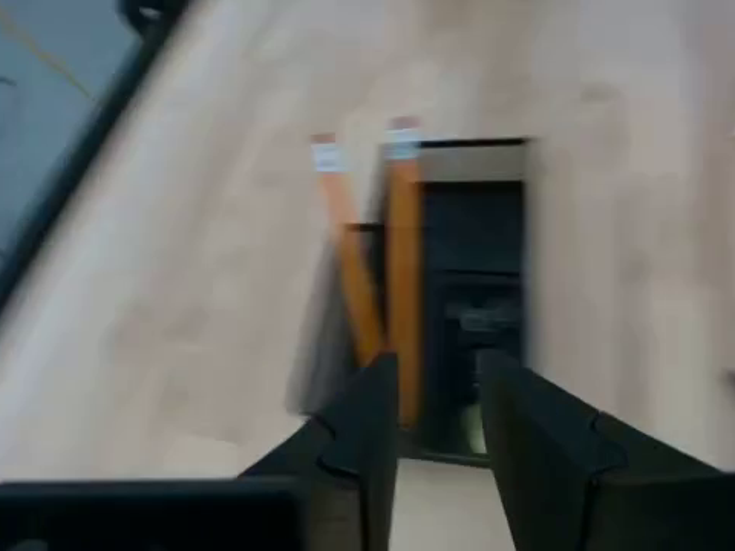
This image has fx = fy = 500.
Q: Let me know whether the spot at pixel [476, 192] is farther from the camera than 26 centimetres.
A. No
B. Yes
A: B. Yes
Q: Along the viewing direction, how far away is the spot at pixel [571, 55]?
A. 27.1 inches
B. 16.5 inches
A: B. 16.5 inches
